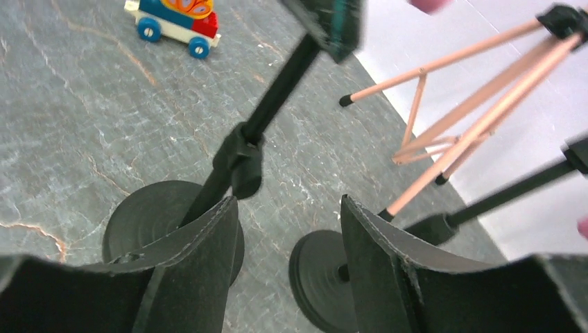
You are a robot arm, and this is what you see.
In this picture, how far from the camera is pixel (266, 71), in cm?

About 49.1 centimetres.

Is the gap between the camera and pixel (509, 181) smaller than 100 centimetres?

Yes.

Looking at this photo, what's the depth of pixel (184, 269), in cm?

About 7.5 centimetres.

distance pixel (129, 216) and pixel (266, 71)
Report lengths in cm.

About 33.5 centimetres.

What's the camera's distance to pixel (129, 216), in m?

About 0.234 metres.

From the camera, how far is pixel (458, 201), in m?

About 0.604 metres.

